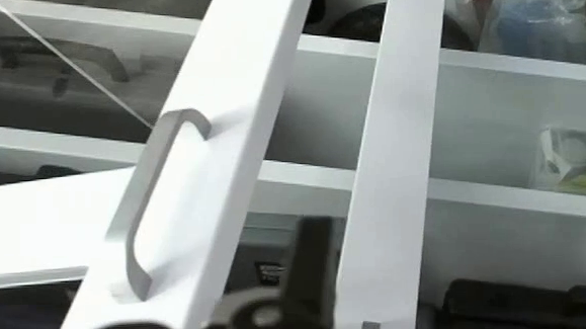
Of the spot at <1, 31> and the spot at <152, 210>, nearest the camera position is the spot at <152, 210>.
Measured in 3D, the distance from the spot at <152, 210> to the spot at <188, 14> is 63.5 cm.
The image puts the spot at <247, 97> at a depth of 41.9 cm.
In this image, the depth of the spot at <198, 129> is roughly 39.9 cm.
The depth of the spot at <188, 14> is 97.0 cm.
